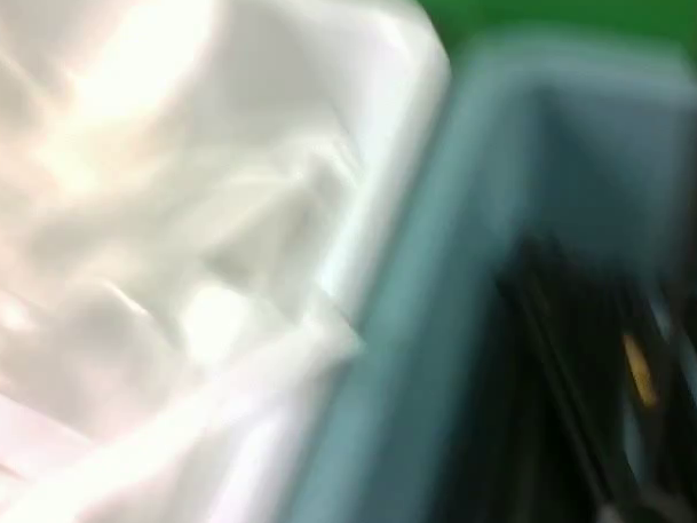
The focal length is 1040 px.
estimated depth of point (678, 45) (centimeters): 36.8
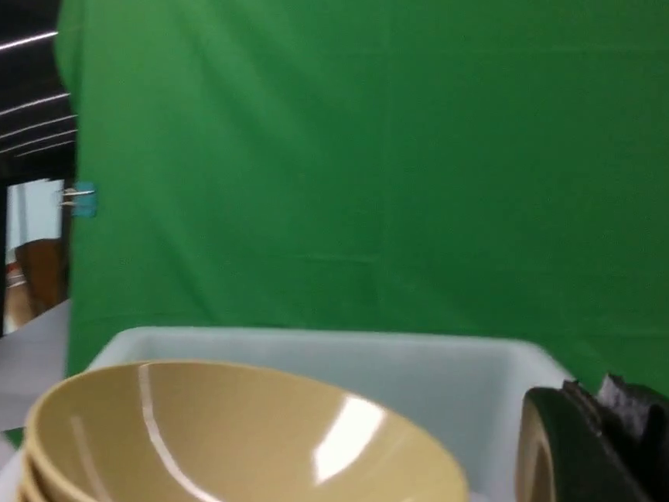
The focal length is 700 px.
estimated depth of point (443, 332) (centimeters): 66.6
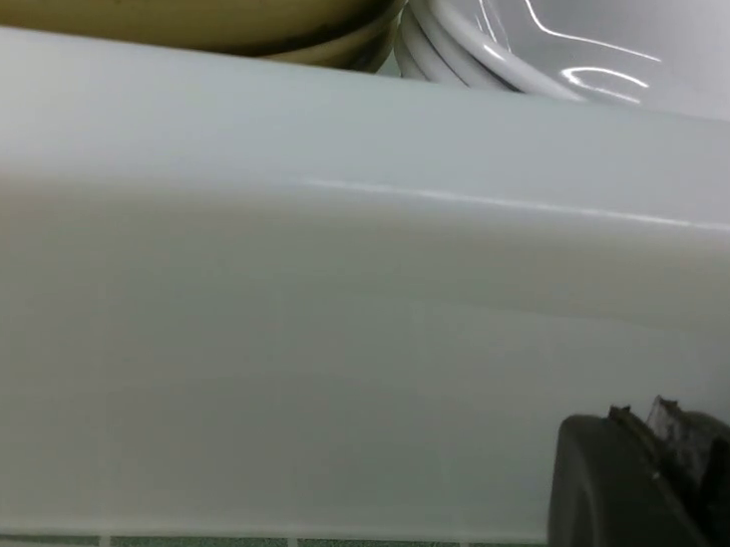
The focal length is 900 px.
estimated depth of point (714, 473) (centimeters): 10.3
